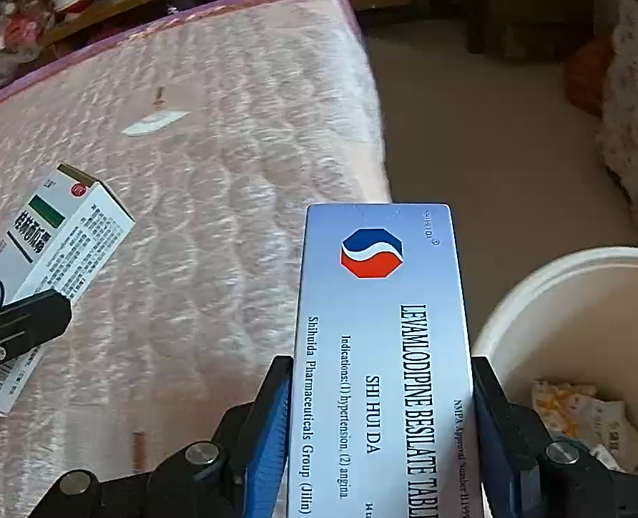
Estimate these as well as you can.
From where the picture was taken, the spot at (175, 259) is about 25.6 cm away.
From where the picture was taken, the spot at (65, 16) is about 118.7 cm away.
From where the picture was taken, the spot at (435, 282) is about 11.4 cm away.
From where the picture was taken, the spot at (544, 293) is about 29.0 cm away.
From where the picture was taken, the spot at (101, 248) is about 15.7 cm away.
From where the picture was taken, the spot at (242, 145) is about 31.3 cm away.
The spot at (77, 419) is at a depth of 19.6 cm.
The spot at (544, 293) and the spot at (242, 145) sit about 24.6 cm from each other.
